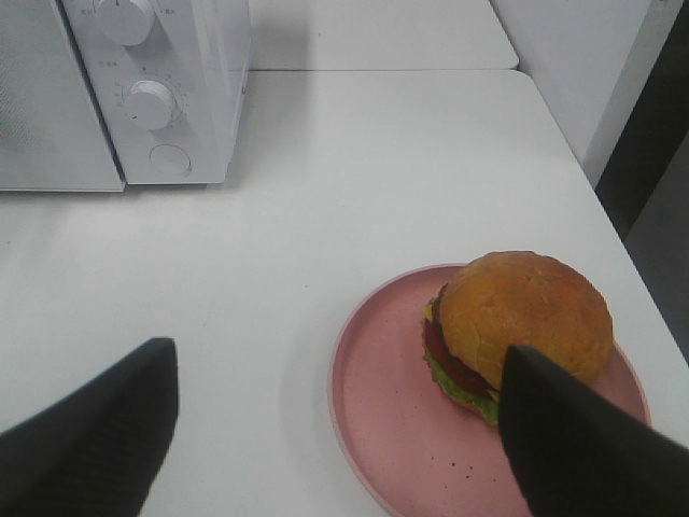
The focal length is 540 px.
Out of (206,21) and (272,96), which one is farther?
(272,96)

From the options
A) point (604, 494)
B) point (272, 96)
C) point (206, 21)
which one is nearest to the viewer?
point (604, 494)

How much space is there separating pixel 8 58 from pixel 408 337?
1.235 feet

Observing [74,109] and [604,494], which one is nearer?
[604,494]

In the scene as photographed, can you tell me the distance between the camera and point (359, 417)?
0.359m

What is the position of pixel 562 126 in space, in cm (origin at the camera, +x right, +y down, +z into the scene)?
(24.9, -12.9, 61.9)

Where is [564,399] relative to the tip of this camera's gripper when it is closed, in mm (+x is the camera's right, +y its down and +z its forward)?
(38, -4, -27)

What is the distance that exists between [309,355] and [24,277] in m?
0.252

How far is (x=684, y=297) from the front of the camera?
110.6 cm

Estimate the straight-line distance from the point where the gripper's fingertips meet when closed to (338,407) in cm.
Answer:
24.6

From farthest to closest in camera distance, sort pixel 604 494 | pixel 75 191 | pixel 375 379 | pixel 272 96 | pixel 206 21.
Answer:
pixel 272 96 → pixel 75 191 → pixel 206 21 → pixel 375 379 → pixel 604 494

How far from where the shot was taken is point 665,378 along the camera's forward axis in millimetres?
394

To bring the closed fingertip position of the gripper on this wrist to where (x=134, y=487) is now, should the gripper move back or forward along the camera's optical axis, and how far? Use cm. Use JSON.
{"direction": "back", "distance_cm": 2.4}

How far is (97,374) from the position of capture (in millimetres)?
390

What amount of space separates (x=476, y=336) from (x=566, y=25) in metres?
0.448

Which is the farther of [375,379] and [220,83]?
[220,83]

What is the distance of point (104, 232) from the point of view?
49.0 cm

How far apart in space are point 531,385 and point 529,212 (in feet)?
1.442

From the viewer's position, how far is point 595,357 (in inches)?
11.87

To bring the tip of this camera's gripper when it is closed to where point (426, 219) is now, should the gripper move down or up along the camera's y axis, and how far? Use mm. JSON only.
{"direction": "up", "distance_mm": 50}

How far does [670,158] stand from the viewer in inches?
44.74

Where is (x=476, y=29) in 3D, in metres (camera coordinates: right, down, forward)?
(0.191, -0.304, 0.785)

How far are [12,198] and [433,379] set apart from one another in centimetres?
42.9

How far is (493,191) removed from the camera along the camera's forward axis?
1.770ft

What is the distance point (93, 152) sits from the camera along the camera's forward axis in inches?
19.24

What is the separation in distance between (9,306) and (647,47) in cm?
58.7

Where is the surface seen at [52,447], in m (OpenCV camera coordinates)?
(-0.039, 0.027, 0.072)
